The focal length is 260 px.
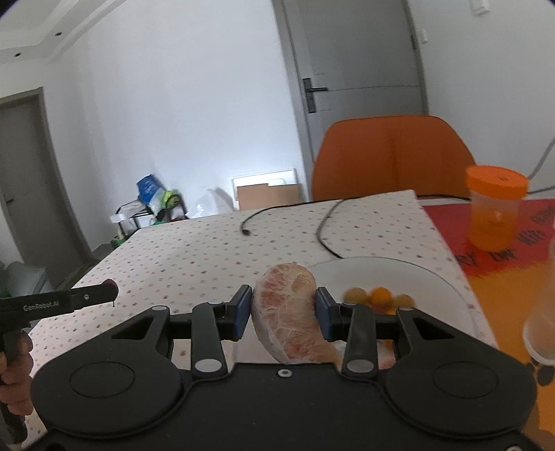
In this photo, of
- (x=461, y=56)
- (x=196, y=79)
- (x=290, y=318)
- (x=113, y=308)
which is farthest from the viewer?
(x=196, y=79)

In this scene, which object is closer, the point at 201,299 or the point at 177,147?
the point at 201,299

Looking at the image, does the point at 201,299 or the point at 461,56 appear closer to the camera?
the point at 201,299

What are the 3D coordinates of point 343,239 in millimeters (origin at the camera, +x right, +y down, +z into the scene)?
(89, 16, 393)

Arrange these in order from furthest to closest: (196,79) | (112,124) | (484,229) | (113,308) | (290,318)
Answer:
(112,124)
(196,79)
(113,308)
(484,229)
(290,318)

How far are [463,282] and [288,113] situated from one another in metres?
1.562

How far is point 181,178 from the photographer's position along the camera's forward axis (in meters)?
1.895

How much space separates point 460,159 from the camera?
1.830 ft

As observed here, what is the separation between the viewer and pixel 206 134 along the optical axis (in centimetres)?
171.0

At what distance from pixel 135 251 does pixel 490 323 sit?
637mm

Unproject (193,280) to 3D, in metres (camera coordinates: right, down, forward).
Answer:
(-0.141, 0.078, 0.370)

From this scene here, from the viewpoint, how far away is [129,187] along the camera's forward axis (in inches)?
78.74

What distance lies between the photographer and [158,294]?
0.351m

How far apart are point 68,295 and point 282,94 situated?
1664mm

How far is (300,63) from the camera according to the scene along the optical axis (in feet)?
4.570

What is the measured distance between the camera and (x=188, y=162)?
1829 mm

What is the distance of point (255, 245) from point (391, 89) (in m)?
1.490

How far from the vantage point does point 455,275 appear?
0.862 ft

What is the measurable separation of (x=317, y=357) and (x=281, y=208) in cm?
46.7

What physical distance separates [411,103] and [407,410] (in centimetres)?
177.0

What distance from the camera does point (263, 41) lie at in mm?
1357

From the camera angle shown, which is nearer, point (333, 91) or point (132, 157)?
point (333, 91)

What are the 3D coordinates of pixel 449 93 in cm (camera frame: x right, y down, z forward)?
(86.4, -72.0, 103.0)
